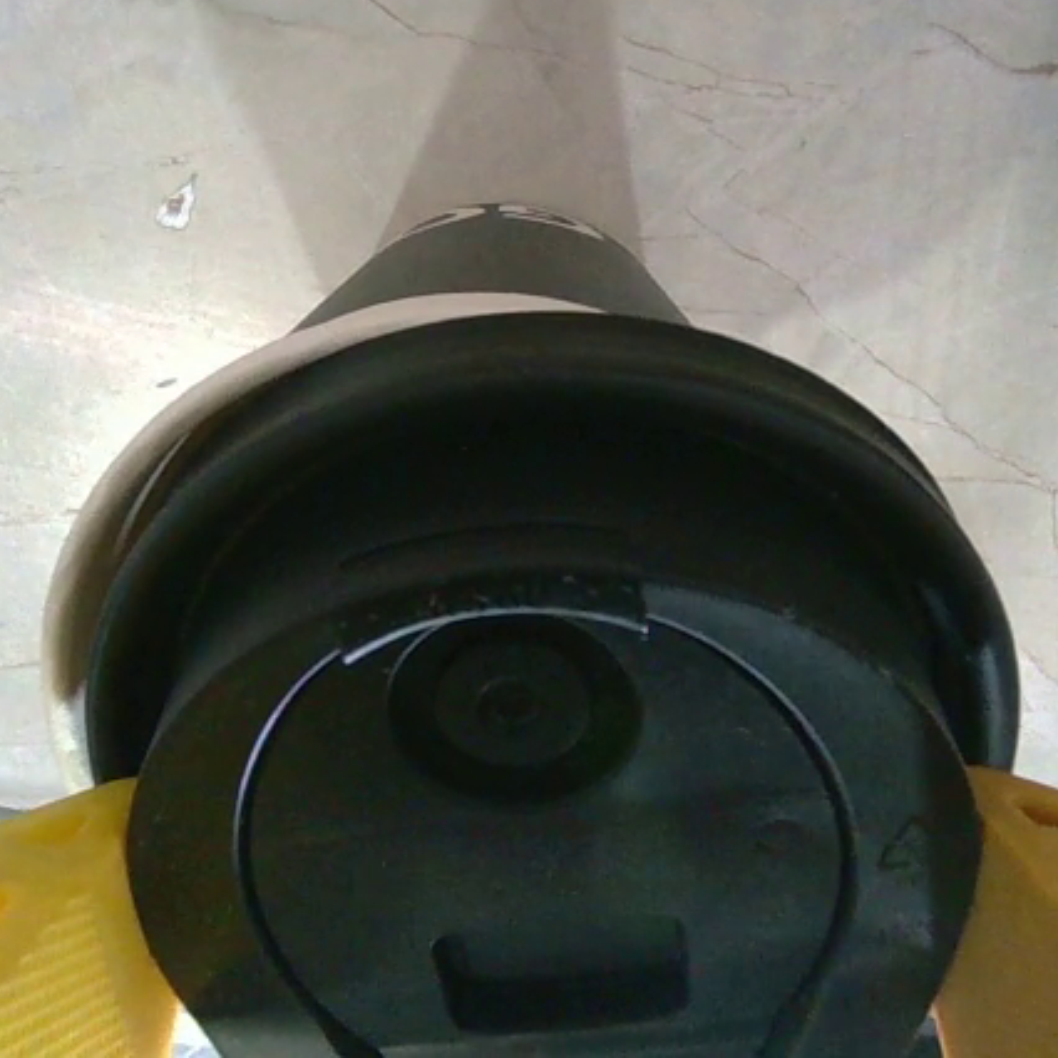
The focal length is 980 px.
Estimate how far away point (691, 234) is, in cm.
18.6
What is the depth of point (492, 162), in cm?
17.9
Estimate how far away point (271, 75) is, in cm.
17.1
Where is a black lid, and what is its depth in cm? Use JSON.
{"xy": [547, 637], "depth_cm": 7.0}
